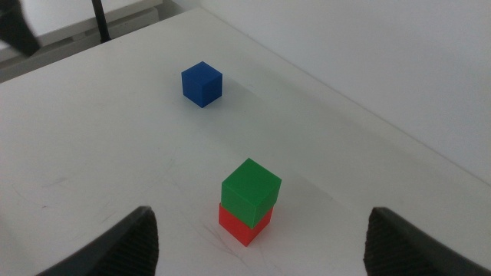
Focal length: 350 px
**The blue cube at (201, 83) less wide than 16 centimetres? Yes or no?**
Yes

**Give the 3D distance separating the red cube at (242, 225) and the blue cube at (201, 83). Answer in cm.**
26.0 centimetres

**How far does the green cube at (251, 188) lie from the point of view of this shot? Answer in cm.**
38.1 centimetres

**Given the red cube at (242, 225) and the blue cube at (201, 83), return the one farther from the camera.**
The blue cube

